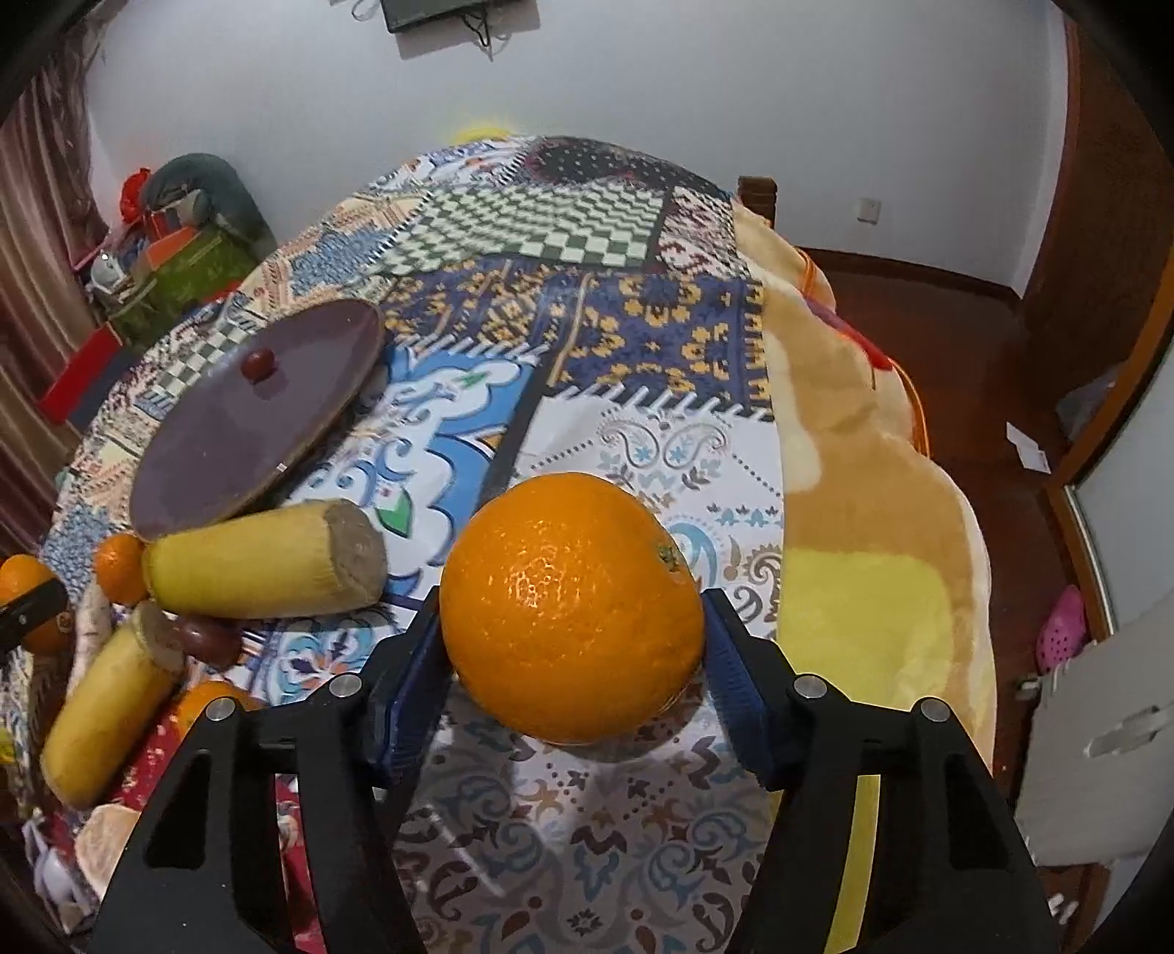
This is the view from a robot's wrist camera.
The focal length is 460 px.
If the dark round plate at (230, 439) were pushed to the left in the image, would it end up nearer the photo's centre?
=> no
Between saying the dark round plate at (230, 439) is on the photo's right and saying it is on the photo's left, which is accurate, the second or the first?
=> the second
